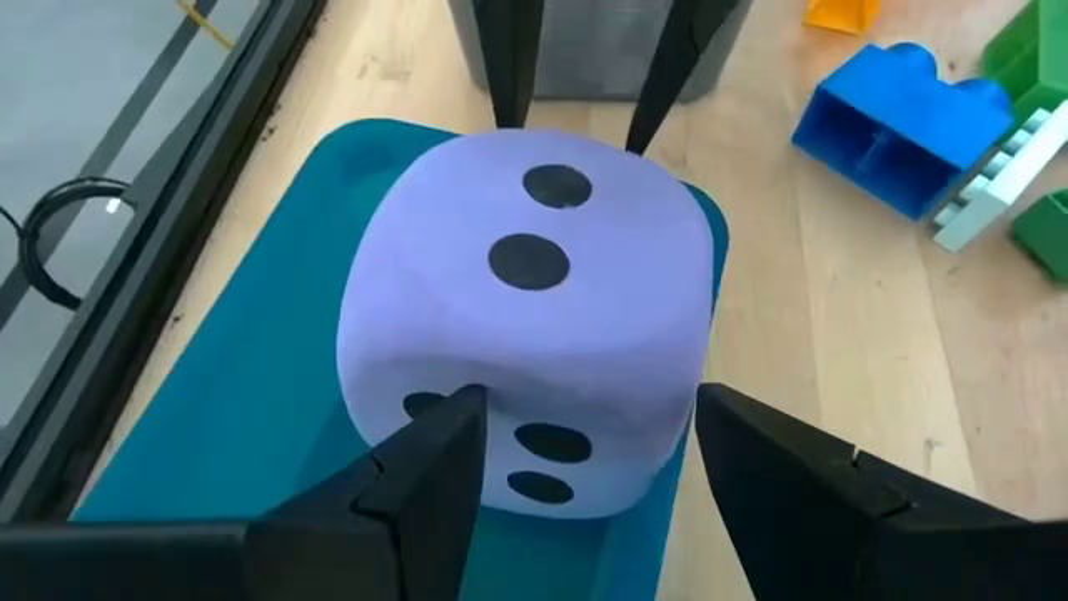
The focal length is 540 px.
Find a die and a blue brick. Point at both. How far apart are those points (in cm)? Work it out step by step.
Die: at (528, 289), depth ≈ 10.3 cm
Blue brick: at (898, 127), depth ≈ 20.1 cm
Gap across the image ≈ 15.1 cm
Depth gap = 20.1 - 10.3 = 9.8 cm
Total distance = √(gap across the image² + depth gap²) = √(15.1² + 9.8²) = 18.0 cm
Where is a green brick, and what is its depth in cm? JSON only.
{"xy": [1040, 226], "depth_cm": 20.1}
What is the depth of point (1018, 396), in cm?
18.5
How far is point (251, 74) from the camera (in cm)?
26.0
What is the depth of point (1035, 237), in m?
0.203
